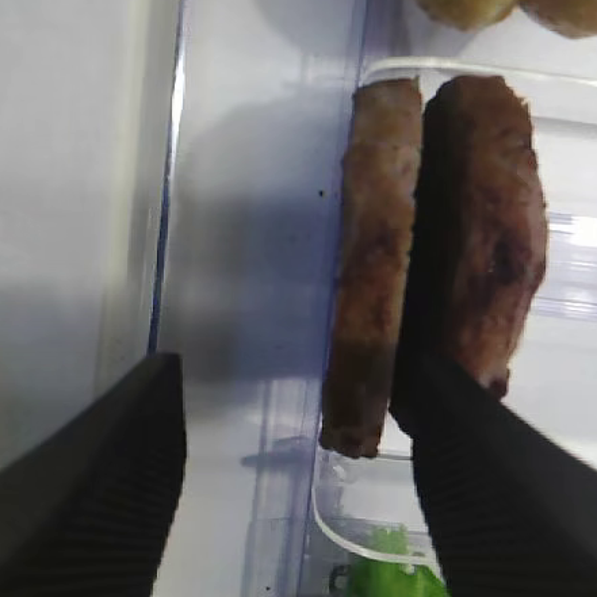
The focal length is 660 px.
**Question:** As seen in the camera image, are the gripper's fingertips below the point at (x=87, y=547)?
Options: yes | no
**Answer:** no

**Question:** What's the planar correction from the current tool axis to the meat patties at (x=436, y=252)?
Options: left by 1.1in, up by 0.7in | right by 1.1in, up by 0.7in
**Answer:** right by 1.1in, up by 0.7in

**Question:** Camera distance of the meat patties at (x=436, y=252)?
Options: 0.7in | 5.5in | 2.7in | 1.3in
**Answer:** 5.5in

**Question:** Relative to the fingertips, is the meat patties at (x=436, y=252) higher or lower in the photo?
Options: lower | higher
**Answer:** higher

